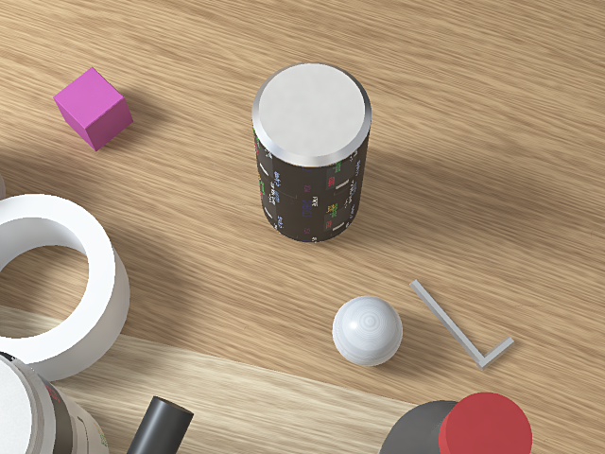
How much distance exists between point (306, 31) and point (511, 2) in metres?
0.154

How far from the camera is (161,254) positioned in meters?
0.576

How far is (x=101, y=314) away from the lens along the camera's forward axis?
51.0cm

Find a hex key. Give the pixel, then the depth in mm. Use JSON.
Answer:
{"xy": [458, 333], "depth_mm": 550}

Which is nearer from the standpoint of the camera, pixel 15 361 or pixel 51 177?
pixel 15 361

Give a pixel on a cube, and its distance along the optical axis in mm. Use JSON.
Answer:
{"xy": [94, 109], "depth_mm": 579}

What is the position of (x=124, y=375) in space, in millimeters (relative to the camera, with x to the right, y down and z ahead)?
(-111, 93, 545)

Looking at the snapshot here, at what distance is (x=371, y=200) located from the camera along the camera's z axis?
23.25 inches

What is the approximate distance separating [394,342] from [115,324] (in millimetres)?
171

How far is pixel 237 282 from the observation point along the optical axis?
0.569 meters

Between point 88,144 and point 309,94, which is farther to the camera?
point 88,144

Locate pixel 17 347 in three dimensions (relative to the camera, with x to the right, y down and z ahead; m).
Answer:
(-0.163, 0.069, 0.503)

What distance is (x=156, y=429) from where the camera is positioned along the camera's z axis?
41.1cm

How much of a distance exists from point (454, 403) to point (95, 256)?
240 mm

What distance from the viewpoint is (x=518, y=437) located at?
11.93 inches

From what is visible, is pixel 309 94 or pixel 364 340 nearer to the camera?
pixel 309 94

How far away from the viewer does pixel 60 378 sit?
54.2 cm

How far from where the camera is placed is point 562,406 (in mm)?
538

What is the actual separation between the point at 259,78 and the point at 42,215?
0.186m
